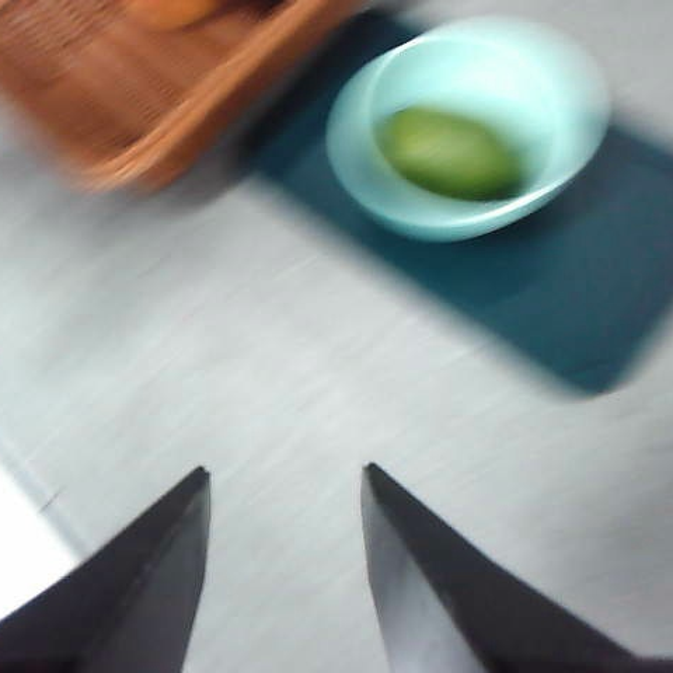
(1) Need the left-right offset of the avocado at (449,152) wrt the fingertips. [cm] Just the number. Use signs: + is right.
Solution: 8.7
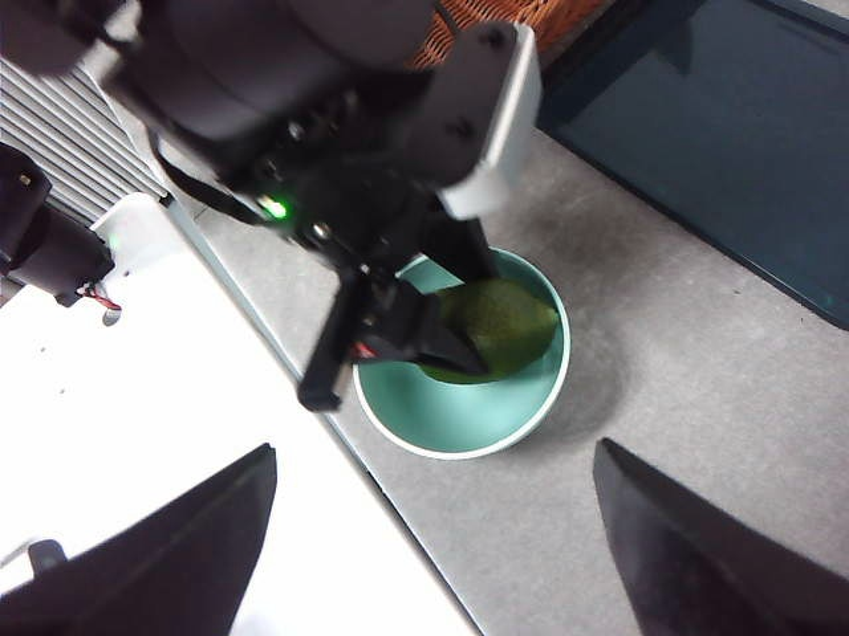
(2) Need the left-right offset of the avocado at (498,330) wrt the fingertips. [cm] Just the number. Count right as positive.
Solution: 3.0
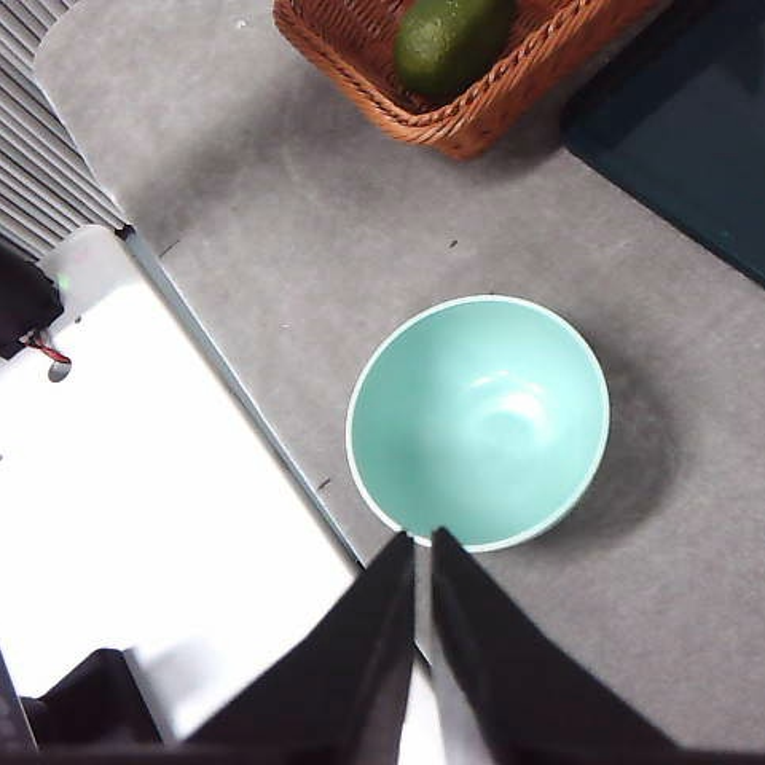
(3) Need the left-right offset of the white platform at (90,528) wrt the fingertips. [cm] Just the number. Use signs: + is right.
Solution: -19.8
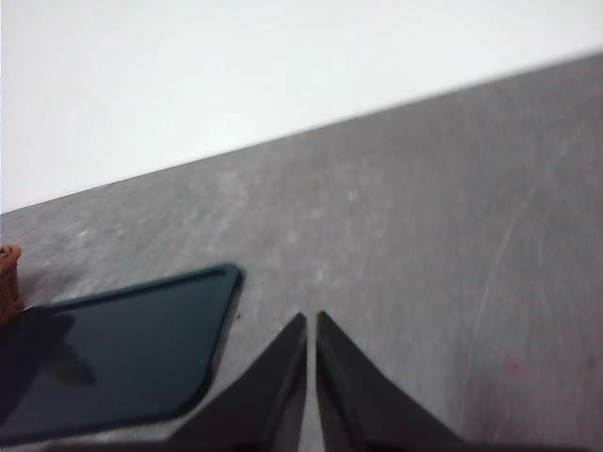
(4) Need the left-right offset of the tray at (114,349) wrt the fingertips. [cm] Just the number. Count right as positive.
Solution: -16.4
